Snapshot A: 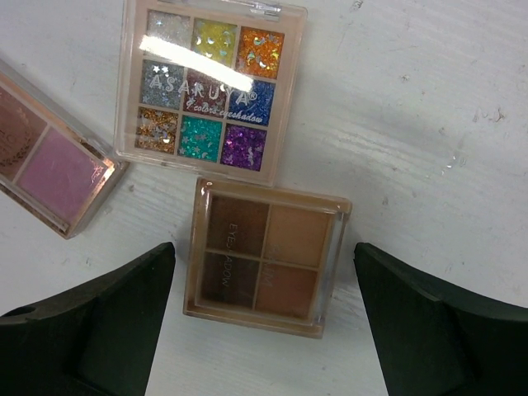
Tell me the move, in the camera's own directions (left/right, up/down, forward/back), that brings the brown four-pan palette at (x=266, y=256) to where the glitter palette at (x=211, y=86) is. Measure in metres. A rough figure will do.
left by 0.02 m, up by 0.07 m and back by 0.02 m
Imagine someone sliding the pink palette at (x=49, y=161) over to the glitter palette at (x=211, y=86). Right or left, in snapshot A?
right
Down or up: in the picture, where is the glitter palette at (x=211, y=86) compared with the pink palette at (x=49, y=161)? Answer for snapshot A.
up
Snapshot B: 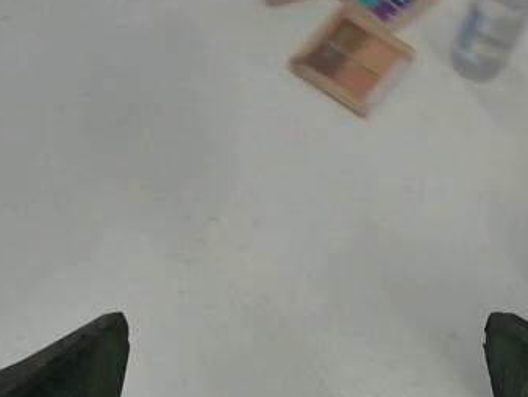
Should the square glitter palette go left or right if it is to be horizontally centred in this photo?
left
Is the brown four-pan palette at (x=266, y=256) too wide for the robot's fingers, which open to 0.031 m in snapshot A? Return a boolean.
true
